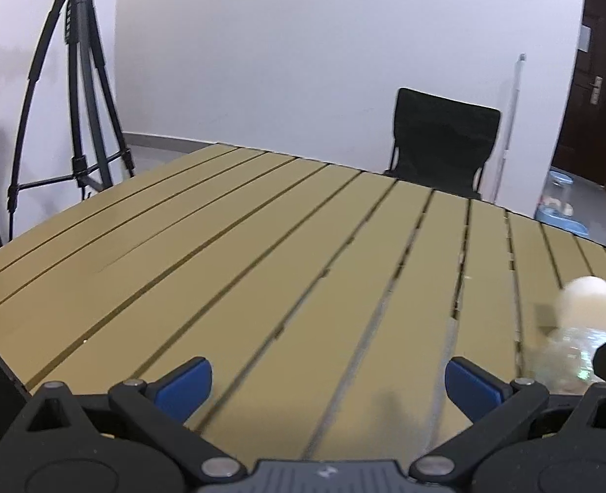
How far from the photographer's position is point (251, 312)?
270 millimetres

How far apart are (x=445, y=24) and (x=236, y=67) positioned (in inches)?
44.38

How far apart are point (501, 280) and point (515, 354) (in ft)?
0.359

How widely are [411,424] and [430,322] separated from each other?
0.099m

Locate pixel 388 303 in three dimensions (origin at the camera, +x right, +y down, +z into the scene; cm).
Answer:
(6.9, 4.6, 28.9)

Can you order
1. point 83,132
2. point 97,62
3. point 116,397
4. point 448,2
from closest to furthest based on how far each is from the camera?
point 116,397, point 97,62, point 83,132, point 448,2

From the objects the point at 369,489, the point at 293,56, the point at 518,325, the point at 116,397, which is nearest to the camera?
the point at 369,489

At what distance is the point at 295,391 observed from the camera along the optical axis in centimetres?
21.0

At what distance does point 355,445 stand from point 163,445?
14.3 centimetres

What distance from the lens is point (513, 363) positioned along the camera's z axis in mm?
232

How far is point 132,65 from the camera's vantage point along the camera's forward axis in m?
2.186

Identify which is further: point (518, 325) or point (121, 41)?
point (121, 41)

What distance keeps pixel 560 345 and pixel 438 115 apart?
1.077 metres

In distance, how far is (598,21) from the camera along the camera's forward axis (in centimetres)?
224.4

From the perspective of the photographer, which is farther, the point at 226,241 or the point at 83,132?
the point at 83,132

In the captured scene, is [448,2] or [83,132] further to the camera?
[448,2]

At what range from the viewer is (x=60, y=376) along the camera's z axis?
0.194 m

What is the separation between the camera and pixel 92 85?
0.524 meters

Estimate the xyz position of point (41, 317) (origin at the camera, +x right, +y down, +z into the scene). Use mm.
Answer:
(-215, 53, 239)

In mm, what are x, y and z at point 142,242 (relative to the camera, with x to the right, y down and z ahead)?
(-165, -6, 351)

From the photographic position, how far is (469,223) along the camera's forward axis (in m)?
0.446

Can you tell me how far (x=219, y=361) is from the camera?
226mm

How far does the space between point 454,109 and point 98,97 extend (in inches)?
42.73
